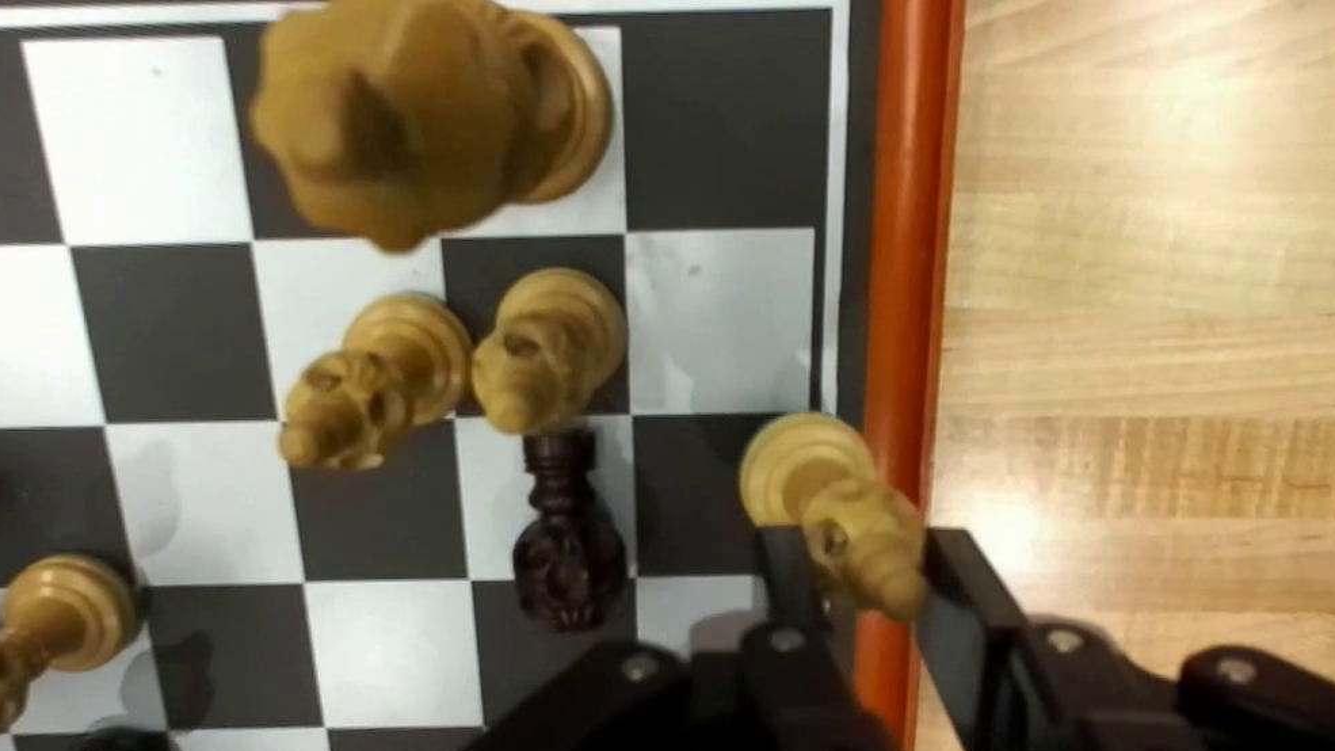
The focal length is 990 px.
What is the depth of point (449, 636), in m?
0.244
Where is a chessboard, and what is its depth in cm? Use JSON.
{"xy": [90, 296], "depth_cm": 21.8}
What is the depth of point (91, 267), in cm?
21.6
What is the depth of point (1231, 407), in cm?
24.4
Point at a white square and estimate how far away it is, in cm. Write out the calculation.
Location: (132, 92)
Endpoints: (46, 153), (236, 126)
Size in pixels = √((236 - 46)² + (153 - 126)²) = 192 px
True size ≈ 4.1 cm
Distance from the camera = focal length · true size / size in pixels = 990 · 4.1 / 192 = 21.1 cm
